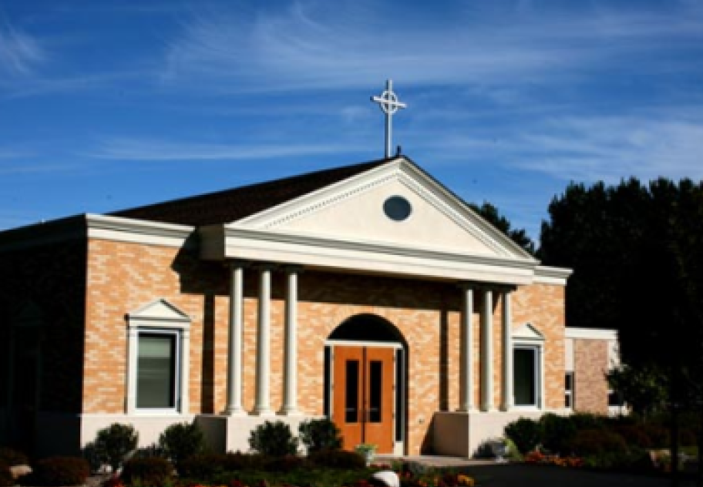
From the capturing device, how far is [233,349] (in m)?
23.6

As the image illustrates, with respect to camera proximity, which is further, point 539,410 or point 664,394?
point 539,410

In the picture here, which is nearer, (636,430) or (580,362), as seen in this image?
(636,430)

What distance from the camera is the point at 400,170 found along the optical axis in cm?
2646

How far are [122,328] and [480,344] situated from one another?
388 inches

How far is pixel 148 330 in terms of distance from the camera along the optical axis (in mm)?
23239

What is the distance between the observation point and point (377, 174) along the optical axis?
85.4 ft

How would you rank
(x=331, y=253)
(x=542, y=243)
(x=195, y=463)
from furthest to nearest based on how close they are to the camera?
(x=542, y=243) → (x=331, y=253) → (x=195, y=463)

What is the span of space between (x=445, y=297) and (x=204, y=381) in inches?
294

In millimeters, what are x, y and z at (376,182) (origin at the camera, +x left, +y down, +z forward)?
(-582, -1423, 26051)

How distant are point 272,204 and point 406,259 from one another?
366 cm

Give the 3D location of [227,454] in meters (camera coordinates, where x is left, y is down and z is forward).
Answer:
(2.35, 3.98, 21.16)

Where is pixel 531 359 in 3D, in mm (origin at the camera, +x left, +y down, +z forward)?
(-4910, 3165, 30569)

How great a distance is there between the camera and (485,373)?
28.1 metres

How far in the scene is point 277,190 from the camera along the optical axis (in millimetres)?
27119

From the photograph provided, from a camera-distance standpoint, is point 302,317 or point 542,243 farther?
point 542,243

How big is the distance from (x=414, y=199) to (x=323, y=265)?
329 centimetres

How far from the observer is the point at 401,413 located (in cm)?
2759

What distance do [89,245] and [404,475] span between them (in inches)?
303

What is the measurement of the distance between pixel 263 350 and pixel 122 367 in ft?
9.77

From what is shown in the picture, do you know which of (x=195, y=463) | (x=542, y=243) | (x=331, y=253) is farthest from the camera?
(x=542, y=243)

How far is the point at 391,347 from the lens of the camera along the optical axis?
90.4 ft

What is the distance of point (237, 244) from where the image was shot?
2333cm
